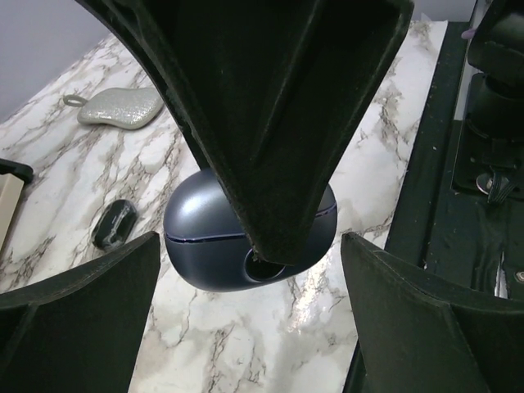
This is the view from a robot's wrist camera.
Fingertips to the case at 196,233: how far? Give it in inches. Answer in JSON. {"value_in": 2.0}
